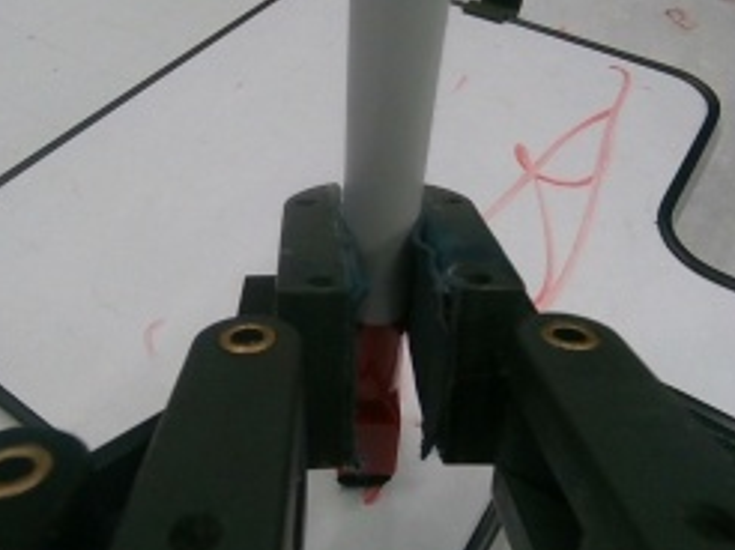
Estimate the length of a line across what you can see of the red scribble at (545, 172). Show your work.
True size ≈ 2.6 cm
Endpoints: (513, 158), (598, 196)
Apparent size = √((598 - 513)² + (196 - 158)²) = 93 px
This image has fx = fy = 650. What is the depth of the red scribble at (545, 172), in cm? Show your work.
Depth = focal length · true size / apparent size = 650 · 2.6 / 93 = 18.2 cm
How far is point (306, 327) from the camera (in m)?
0.082
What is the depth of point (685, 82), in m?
0.210
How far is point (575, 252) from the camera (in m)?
0.165
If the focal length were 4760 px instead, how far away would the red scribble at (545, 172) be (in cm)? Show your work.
Depth = focal length · true size / apparent size = 4760 · 2.6 / 93 = 133.1 cm
